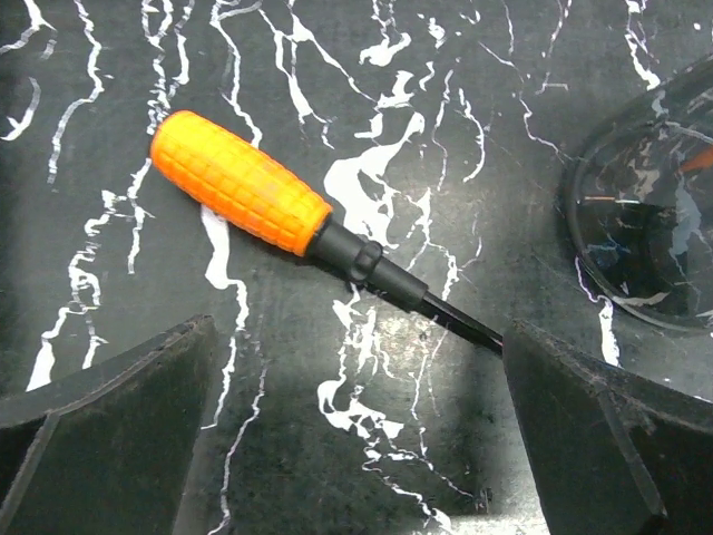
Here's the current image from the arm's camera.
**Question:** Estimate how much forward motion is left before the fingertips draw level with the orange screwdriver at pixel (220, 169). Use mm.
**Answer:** About 44mm along the axis.

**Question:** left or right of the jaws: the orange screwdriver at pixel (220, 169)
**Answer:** That's left.

